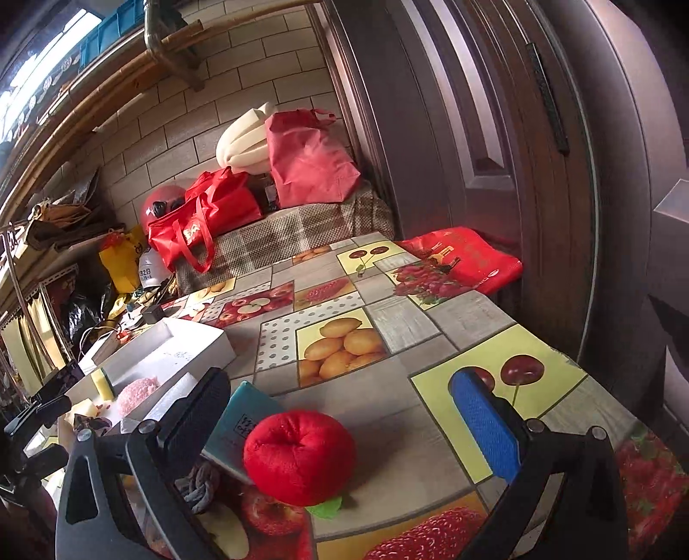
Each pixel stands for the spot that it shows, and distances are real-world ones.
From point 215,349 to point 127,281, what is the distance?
919 mm

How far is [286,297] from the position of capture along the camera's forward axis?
1.585ft

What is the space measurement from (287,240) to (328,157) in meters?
0.28

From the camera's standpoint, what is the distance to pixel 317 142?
2.331ft

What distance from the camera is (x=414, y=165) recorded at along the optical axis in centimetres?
72.5

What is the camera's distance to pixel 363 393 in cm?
22.8

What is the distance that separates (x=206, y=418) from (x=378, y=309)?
28.7 centimetres

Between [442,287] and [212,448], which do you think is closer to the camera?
[212,448]

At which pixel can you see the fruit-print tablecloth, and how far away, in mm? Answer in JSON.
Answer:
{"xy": [344, 345], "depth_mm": 302}

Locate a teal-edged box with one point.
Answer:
[245, 427]

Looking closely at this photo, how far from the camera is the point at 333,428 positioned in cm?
14.9

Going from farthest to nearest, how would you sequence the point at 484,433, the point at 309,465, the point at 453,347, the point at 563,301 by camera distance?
the point at 563,301 → the point at 453,347 → the point at 309,465 → the point at 484,433

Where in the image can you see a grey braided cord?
[200, 482]

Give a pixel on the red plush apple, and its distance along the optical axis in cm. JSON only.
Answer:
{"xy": [302, 456], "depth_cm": 12.9}

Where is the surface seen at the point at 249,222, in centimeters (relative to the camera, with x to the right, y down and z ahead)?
(-29.9, -22.6, 81.1)

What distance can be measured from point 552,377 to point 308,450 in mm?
191

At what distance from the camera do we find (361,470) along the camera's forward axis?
0.16 m

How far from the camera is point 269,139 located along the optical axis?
0.68 meters

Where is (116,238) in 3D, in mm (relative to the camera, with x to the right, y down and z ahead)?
(-918, -219, 782)

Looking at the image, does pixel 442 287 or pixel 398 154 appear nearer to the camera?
pixel 442 287

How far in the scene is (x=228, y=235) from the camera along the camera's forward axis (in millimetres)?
773
